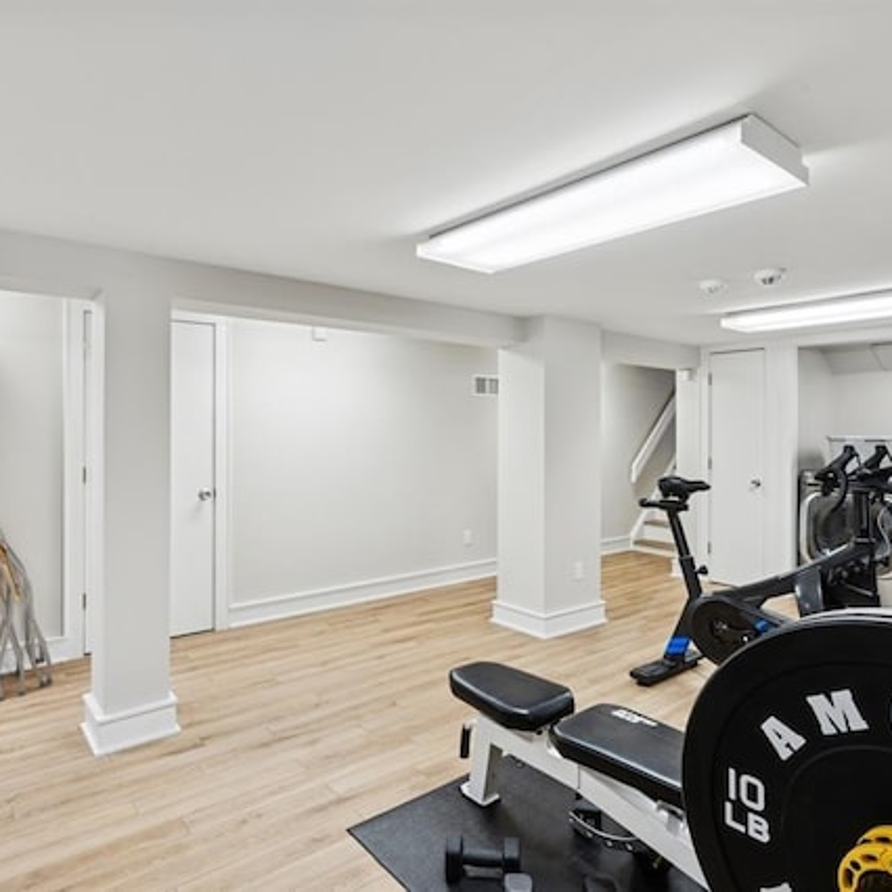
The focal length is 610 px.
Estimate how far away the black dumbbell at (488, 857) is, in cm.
195.4
